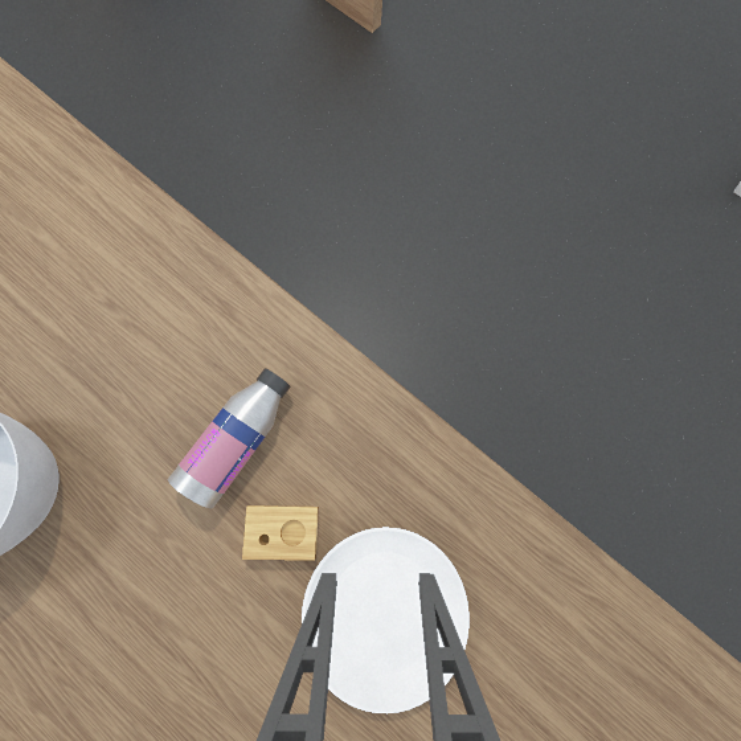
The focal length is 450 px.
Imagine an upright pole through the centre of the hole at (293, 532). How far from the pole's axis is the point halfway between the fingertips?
Approximately 5.7 centimetres.
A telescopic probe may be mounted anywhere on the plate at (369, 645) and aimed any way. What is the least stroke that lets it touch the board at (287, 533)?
Approximately 0.5 centimetres.
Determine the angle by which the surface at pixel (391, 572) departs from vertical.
Approximately 90°.
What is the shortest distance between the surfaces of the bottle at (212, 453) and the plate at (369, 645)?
Approximately 10.3 centimetres.
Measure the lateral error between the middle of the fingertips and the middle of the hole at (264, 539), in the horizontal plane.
Approximately 8.2 centimetres.
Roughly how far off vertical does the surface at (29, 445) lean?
Approximately 8°.
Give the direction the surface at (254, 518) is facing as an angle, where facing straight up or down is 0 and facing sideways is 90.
Approximately 0°.
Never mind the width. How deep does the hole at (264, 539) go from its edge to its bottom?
Approximately 1.6 centimetres.
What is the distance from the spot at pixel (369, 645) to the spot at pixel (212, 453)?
Approximately 21.3 centimetres.
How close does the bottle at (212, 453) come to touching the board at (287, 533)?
Approximately 2.3 centimetres.
